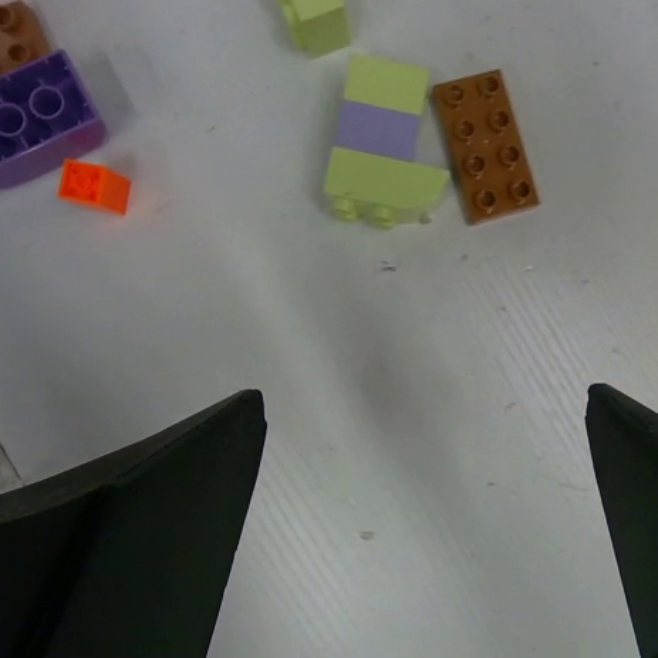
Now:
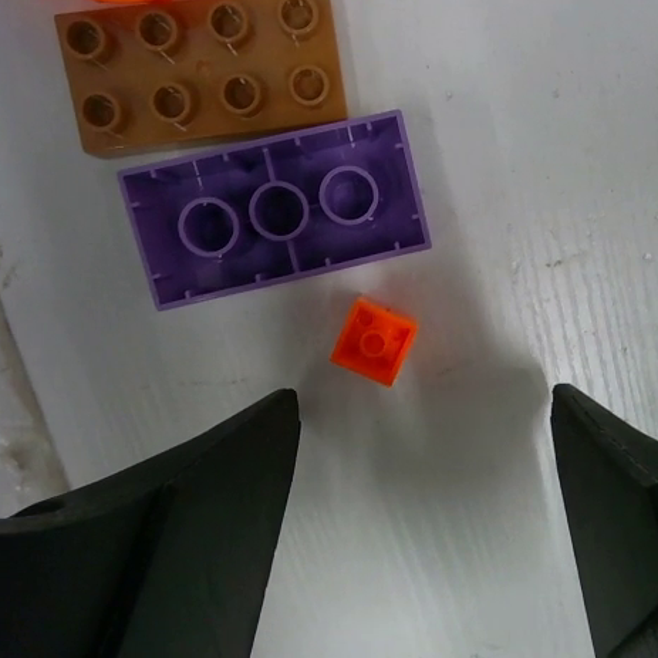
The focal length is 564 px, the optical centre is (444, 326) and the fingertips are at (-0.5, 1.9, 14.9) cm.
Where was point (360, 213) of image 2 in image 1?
[55, 111]
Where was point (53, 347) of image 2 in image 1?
out of view
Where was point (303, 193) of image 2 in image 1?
[20, 107]
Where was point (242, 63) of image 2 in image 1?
out of view
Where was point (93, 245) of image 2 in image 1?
out of view
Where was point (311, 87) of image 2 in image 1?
[20, 54]
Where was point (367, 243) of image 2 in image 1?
[65, 127]
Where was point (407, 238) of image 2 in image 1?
[84, 117]
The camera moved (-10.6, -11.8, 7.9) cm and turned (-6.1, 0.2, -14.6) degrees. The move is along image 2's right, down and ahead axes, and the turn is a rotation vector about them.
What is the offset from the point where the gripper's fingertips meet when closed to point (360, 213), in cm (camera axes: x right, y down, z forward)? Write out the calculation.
Same point in image 1: (55, 111)
Lens distortion: small
Corrected for the turn = (55, 111) rotated by (6.1, -0.2, 14.6) degrees = (108, -60)
Disparity in y = -60 - 213 = -273 px
Pixels from centre = -60 - 326 = -386 px
Depth = (focal length · move down - pixels from centre · move ahead) / disparity = (564 · (-11.8) - (-386) · 7.9) / (-273) = (-6655.2 - (-3049.4)) / (-273) = -3605.8 / (-273) = 13.2 cm
Right of the camera = (x - centre x) · depth / focal length = (360 - 444) · 13.2 / 564 = -2.0 cm
Down from the camera = (y - centre y) · depth / focal length = (213 - 326) · 13.2 / 564 = -2.6 cm
Offset = (right, down, depth) - fingertips = (-2.0, -2.6, 13.2) - (-0.5, 1.9, 14.9) = (-1.5, -4.5, -1.7) cm
Between the fingers? no
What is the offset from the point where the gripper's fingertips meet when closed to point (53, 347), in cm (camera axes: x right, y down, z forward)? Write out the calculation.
Same point in image 1: out of view, so can't triangulate
Estimated depth ≈ 14.6 cm
Right of the camera ≈ -10.3 cm
Down from the camera ≈ 0.5 cm
Offset = (right, down, depth) - fingertips = (-10.3, 0.5, 14.6) - (-0.5, 1.9, 14.9) = (-9.8, -1.4, -0.3) cm
Between the fingers? no
